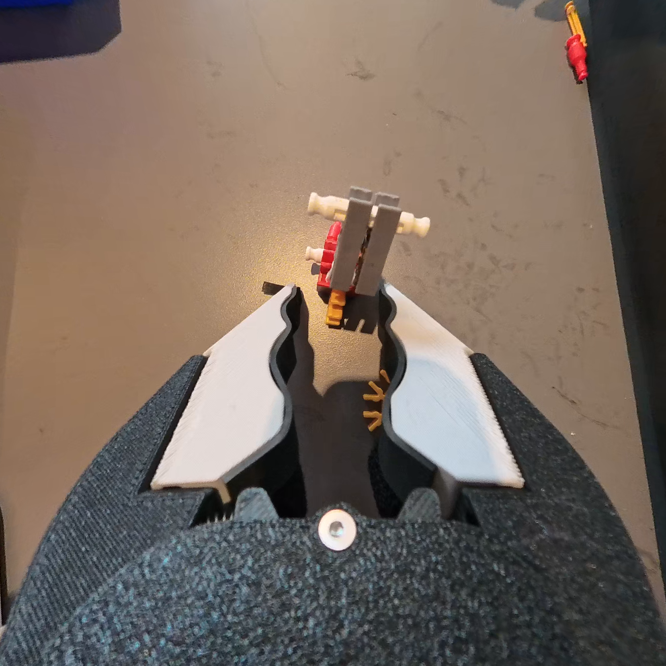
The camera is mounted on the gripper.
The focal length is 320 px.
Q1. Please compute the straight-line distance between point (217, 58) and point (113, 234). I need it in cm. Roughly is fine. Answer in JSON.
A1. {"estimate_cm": 10}

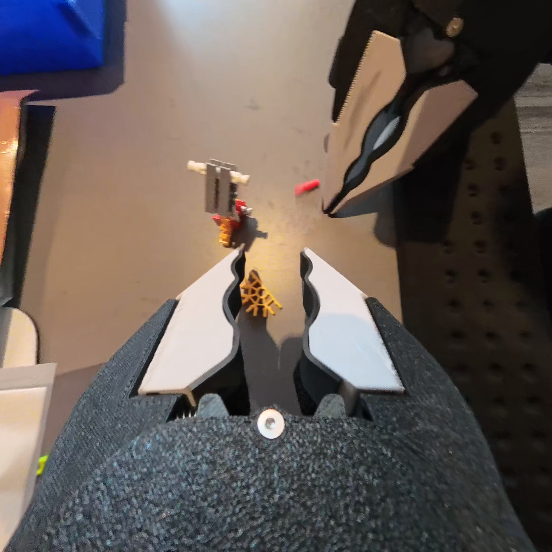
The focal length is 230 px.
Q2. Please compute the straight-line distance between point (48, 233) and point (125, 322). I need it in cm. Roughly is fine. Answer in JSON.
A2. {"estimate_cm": 10}

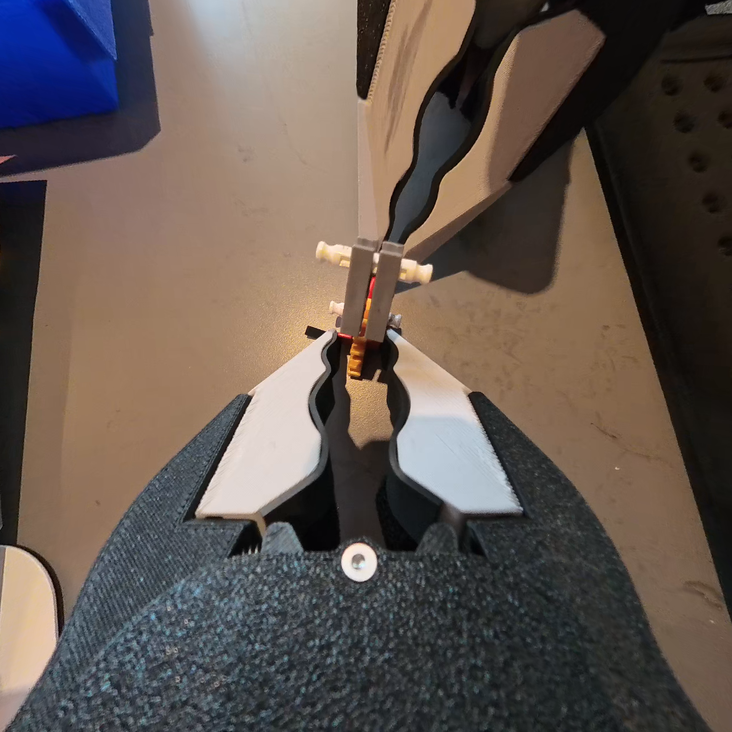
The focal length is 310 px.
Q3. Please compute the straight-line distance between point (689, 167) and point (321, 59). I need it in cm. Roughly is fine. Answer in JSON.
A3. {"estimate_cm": 20}

